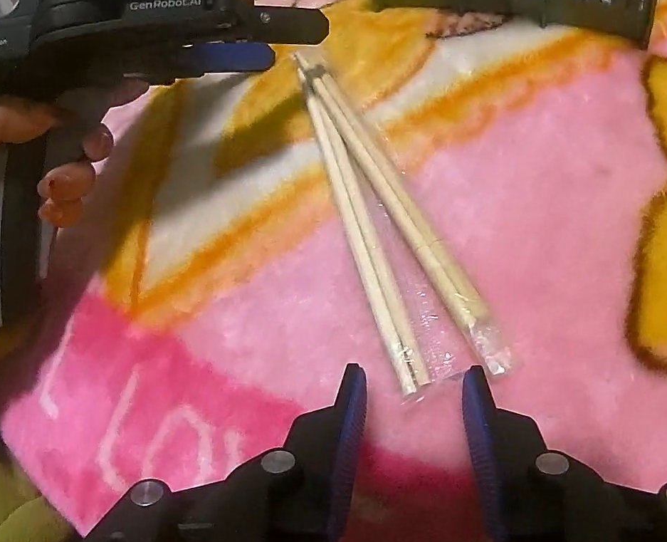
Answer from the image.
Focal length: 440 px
Query: If you stretched a string from the point at (529, 412) straight to the point at (277, 383), how long would it be, in centimetres? Digits only.
Result: 8.2
Query: how far apart the point at (255, 474) and the point at (299, 540)
Give it in centimetres. Digits only.
Result: 1.5
Query: Need depth of the point at (255, 474) from the camera. Give it in centimetres. Digits only.
Result: 7.4
